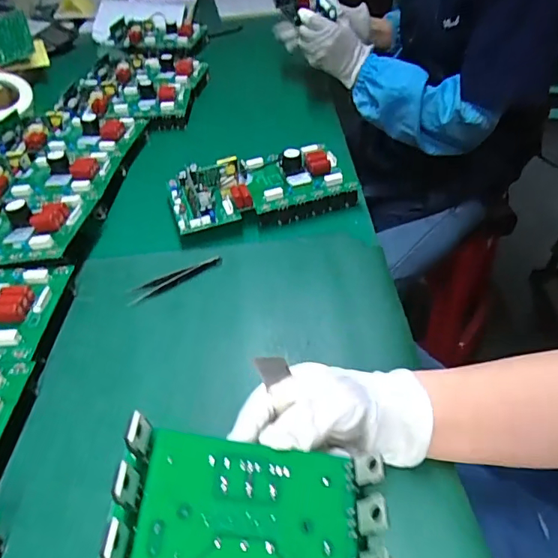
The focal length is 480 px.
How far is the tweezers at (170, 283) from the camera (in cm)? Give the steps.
Opposite edges: (131, 300), (221, 261)
True span across the view ~ 10.8 cm
Span in pixels = sqrt((221 - 131)**2 + (300 - 261)**2) = 98 px
Distance = focal length * true span / span in pixels = 480 * 10.8 / 98 = 52.9 cm
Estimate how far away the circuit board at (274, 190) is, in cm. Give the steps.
Opposite edges: (171, 209), (356, 181)
True span across the view ~ 24.5 cm
Span in pixels = sqrt((356 - 171)**2 + (209 - 181)**2) = 187 px
Distance = focal length * true span / span in pixels = 480 * 24.5 / 187 = 62.9 cm
